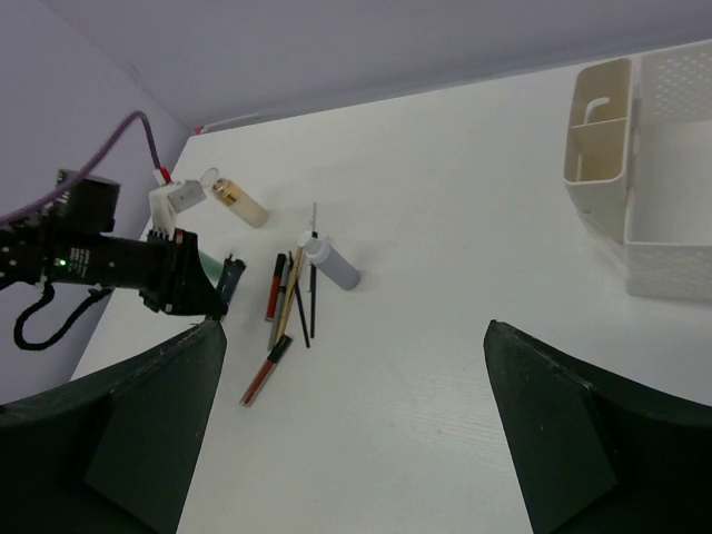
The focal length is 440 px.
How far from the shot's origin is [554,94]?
547 mm

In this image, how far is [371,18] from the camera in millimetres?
614

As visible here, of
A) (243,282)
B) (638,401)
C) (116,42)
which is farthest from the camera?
(116,42)

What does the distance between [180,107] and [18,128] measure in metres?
0.31

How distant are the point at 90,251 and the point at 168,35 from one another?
500 mm

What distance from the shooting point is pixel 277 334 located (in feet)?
1.92

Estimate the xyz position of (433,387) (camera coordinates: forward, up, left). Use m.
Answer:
(0.455, -0.127, -0.084)

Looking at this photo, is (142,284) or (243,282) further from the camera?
(243,282)

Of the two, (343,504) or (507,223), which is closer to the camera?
(343,504)

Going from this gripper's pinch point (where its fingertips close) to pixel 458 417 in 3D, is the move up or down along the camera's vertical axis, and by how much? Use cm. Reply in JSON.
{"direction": "down", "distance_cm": 12.9}

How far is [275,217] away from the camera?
0.70m

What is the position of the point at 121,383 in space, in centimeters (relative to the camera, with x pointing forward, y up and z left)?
(8.8, -2.4, 4.7)

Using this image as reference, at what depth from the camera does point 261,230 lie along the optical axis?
2.319 feet

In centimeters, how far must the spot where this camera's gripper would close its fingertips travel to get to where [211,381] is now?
4.8

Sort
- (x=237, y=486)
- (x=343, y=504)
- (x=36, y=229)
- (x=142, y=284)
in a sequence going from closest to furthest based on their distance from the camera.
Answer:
(x=36, y=229) → (x=343, y=504) → (x=142, y=284) → (x=237, y=486)

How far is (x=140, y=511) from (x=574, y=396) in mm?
92

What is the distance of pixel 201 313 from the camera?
1.753 feet

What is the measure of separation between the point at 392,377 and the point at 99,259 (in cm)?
33.0

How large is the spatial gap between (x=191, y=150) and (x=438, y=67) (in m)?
0.56

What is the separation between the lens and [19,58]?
2.391ft

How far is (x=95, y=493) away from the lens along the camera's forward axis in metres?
0.08

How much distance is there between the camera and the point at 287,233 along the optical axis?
0.67 m

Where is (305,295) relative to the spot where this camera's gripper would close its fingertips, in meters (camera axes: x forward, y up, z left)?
(0.450, -0.020, 0.064)

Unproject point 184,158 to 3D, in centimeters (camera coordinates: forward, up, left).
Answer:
(94.4, 23.1, 36.3)

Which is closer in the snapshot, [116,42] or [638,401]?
[638,401]

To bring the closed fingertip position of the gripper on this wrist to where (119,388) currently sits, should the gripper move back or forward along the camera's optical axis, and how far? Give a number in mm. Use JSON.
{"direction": "back", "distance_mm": 63}

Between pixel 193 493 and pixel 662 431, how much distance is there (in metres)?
0.60
